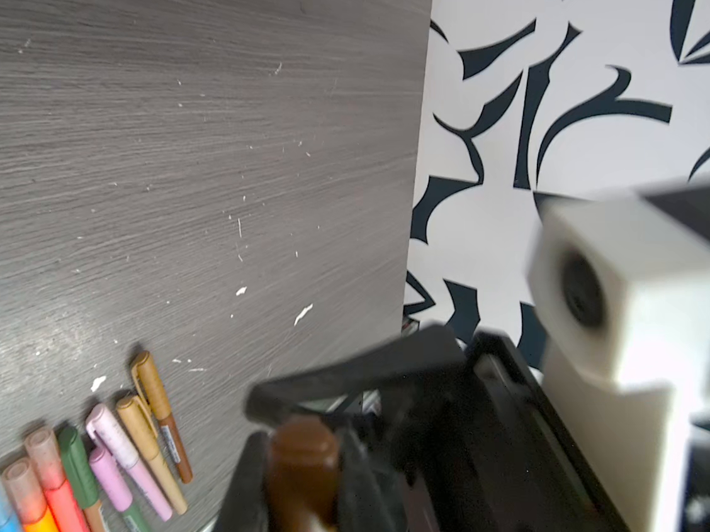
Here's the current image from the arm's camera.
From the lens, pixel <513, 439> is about 135 mm away.
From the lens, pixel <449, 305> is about 779 mm away.
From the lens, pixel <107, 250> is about 257 mm away.
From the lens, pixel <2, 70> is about 183 mm away.
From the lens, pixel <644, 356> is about 94 mm away.
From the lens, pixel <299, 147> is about 406 mm away.
